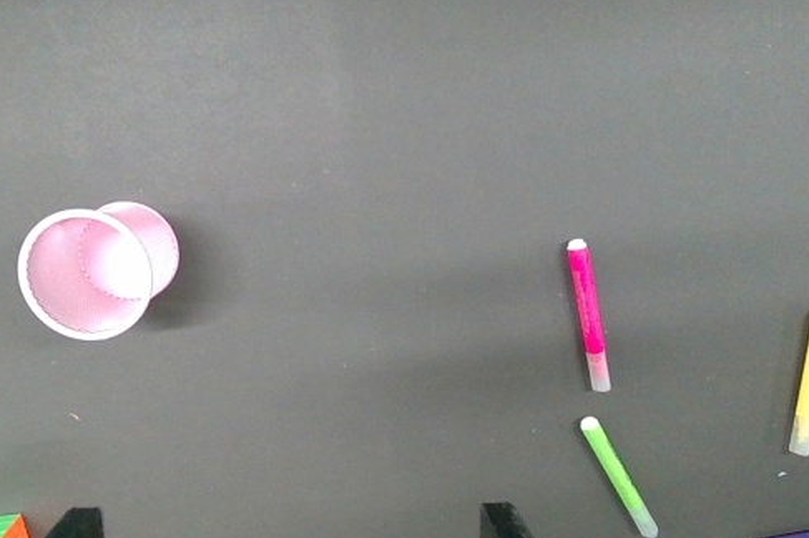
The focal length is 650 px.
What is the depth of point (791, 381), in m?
0.548
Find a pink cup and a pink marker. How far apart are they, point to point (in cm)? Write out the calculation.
Pink cup: at (92, 268), depth ≈ 51.8 cm
Pink marker: at (580, 259), depth ≈ 51.4 cm
Offset in the image plane ≈ 39.3 cm
Depth offset = 51.8 - 51.4 = 0.4 cm
Distance = √(offset in the image plane² + depth offset²) = √(39.3² + 0.4²) = 39.3 cm
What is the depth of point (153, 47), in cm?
48.5
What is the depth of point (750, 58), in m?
0.484
